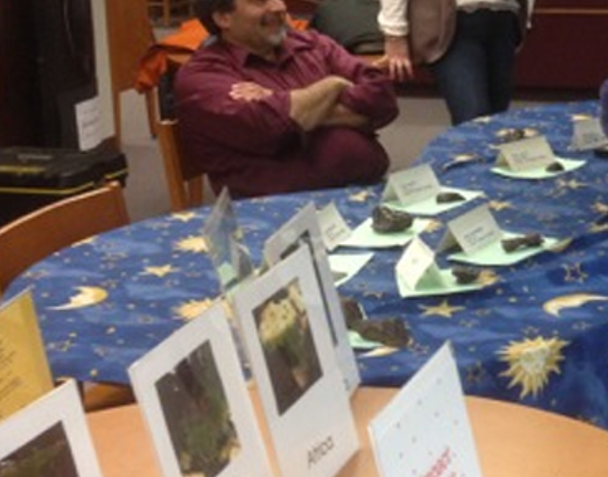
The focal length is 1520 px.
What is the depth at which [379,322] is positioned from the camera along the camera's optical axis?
2.30 m

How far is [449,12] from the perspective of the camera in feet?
14.3

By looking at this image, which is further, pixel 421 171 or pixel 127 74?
pixel 127 74

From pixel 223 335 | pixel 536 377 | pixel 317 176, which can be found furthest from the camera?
pixel 317 176

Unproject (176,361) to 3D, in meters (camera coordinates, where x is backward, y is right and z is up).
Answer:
(-1.41, -0.12, -0.11)

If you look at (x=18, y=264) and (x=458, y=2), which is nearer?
(x=18, y=264)

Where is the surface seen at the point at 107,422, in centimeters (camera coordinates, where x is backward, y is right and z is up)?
(-206, -27, -25)

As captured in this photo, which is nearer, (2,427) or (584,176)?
(2,427)

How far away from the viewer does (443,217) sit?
2949 millimetres

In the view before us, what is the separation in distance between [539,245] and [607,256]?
0.13 metres

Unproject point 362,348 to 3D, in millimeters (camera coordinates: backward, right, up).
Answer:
(-2232, 87, -162)

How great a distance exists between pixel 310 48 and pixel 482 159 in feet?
2.31

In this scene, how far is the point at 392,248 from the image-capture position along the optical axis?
275 centimetres

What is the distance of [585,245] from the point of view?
2.67 m

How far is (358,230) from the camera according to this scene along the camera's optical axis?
2869mm

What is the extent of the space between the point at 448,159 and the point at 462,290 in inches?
40.3

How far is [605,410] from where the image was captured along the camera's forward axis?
229cm

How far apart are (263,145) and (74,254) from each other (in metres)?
0.86

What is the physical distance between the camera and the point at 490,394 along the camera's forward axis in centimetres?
216

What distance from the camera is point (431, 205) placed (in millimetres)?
3027

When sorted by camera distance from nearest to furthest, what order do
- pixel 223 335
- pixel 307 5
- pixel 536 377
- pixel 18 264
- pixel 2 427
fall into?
pixel 2 427, pixel 223 335, pixel 536 377, pixel 18 264, pixel 307 5

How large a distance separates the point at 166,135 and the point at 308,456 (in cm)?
201

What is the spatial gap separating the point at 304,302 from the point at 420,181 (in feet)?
4.67
